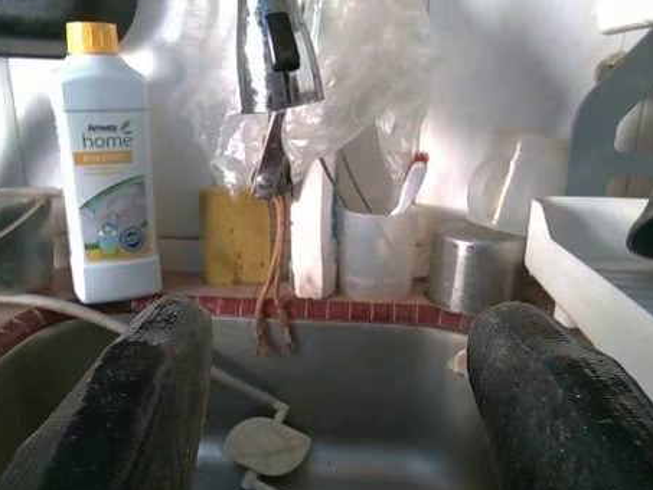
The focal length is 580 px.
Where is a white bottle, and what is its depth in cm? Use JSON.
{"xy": [97, 91], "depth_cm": 46.1}
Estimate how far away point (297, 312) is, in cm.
52.5
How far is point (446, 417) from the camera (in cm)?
50.5
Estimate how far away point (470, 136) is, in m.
0.542
